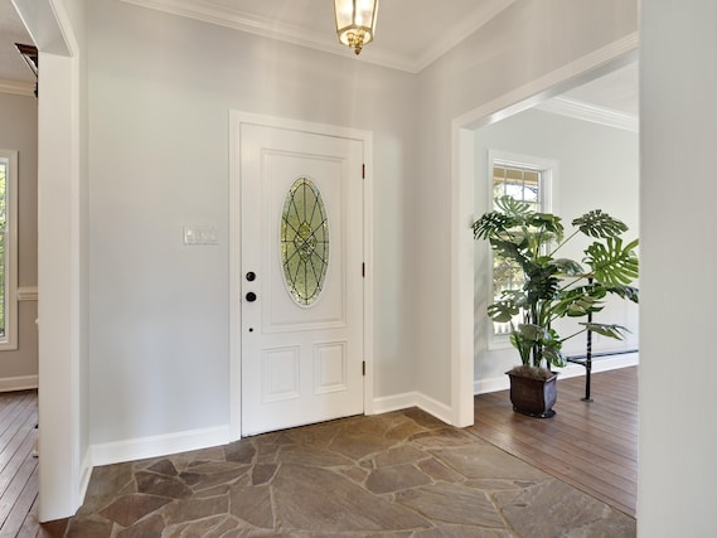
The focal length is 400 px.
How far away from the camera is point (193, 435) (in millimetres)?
2608

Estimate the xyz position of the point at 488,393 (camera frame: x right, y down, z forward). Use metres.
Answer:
(1.24, 1.20, 3.90)

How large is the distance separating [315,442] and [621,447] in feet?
6.80

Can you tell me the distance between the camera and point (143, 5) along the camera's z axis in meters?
2.48

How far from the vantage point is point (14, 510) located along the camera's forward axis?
1.94 meters

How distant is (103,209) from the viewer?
7.82ft

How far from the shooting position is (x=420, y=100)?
135 inches

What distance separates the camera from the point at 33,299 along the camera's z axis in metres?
3.76

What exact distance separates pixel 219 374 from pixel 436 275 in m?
1.81

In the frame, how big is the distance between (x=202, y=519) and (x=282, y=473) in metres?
0.53

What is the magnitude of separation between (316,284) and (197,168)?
1.19 meters

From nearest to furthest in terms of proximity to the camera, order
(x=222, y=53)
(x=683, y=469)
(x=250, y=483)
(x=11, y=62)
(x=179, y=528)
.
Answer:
(x=683, y=469)
(x=179, y=528)
(x=250, y=483)
(x=222, y=53)
(x=11, y=62)

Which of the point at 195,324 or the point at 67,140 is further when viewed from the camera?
the point at 195,324

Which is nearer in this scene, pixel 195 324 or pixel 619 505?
pixel 619 505

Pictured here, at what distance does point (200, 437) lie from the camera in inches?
103

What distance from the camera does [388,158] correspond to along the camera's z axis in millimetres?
3344

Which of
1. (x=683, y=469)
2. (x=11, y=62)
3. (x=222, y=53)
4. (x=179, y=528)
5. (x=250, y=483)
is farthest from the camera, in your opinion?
(x=11, y=62)

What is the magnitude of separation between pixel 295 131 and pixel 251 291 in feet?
4.04

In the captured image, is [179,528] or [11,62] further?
[11,62]

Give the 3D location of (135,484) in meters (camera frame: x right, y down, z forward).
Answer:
(-1.26, 1.21, 2.19)

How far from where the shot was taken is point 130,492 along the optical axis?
2117 mm

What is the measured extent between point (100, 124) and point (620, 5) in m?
2.90

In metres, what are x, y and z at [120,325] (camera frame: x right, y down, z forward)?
(-1.48, 0.35, 2.42)
